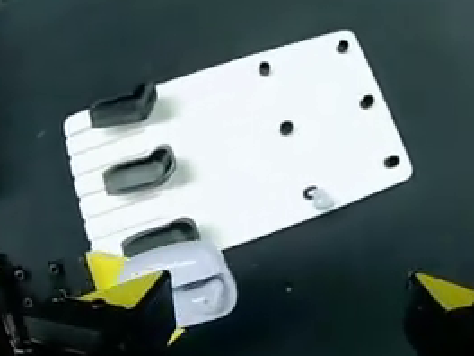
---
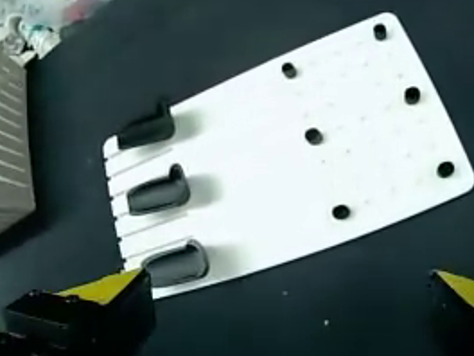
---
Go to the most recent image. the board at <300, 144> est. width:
158mm
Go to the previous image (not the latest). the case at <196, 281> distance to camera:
155mm
